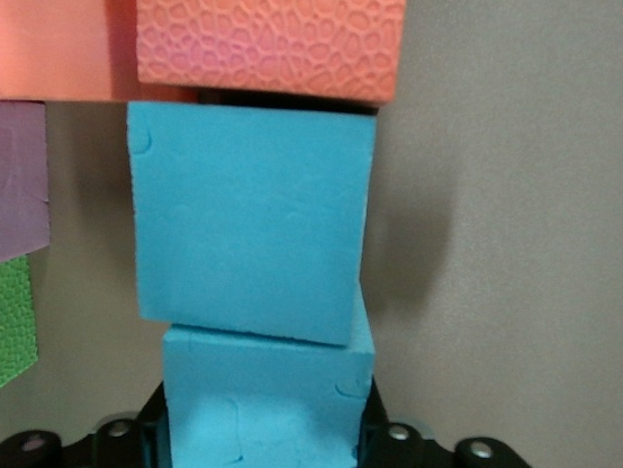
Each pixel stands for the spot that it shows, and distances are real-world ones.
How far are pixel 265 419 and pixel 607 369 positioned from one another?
0.441ft

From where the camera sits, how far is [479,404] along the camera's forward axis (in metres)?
0.18

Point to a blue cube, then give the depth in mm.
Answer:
(262, 426), 126 mm

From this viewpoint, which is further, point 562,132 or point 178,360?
point 562,132

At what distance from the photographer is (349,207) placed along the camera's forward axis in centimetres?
10.5

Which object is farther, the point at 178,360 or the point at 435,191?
the point at 435,191

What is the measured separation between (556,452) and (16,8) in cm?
23.8

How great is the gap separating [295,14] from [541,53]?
0.09 m

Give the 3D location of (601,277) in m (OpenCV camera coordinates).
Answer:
(0.105, 0.016, 0.160)

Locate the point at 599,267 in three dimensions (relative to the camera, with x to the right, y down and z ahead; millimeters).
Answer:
(104, 12, 159)

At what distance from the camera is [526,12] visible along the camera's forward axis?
14.1 cm

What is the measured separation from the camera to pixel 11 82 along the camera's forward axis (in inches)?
4.20

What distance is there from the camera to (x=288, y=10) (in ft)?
0.30

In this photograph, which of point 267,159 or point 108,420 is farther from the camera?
point 108,420

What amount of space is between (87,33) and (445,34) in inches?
4.27

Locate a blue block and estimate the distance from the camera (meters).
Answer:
[251,236], 0.109 meters

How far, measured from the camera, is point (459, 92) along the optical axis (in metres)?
0.15

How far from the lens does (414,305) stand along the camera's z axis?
172 mm

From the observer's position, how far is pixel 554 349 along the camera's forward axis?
0.556 ft
